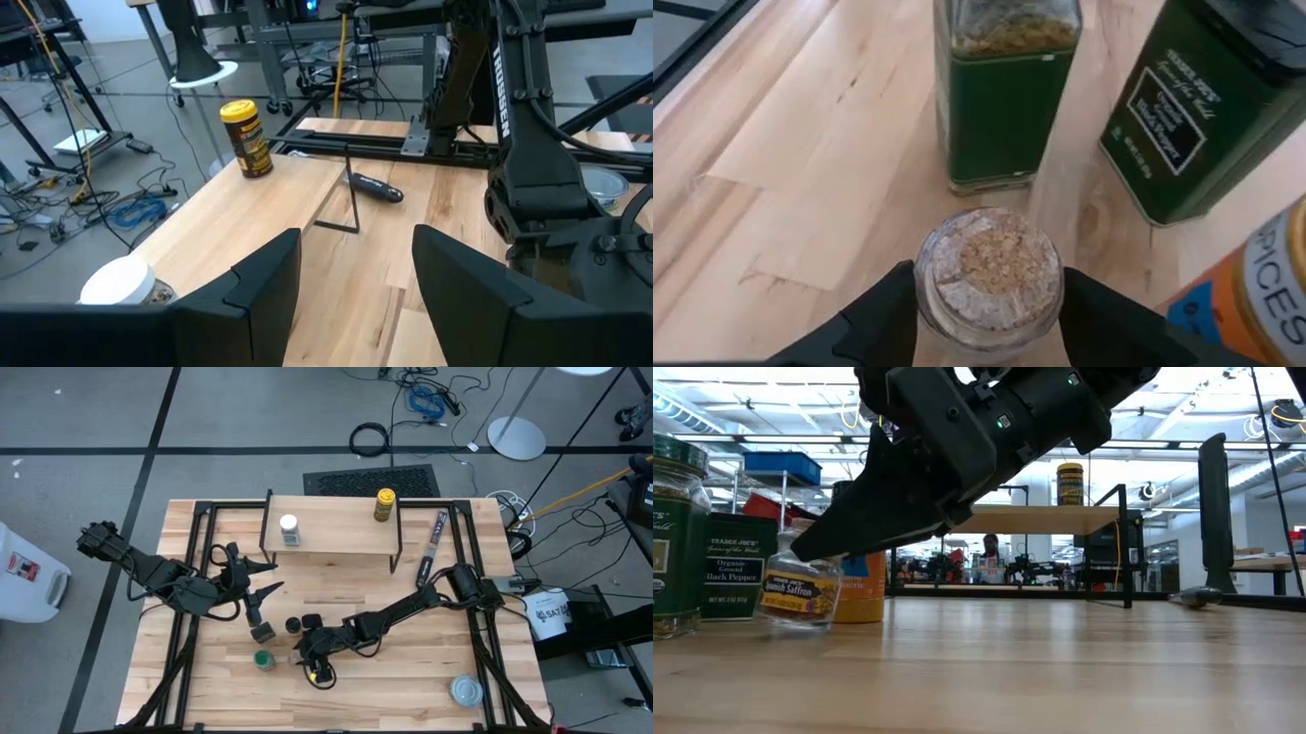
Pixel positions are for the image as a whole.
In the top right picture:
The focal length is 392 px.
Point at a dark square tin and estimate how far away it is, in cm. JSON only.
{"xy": [1212, 105], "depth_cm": 13.3}
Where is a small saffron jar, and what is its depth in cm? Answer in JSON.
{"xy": [989, 282], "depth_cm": 9.4}
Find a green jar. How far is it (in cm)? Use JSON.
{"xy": [1005, 86], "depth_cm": 13.1}
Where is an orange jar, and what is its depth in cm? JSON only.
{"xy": [1264, 292], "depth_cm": 7.8}
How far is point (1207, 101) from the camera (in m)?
0.134
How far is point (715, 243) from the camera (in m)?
0.167
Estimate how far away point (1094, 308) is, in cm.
8.2
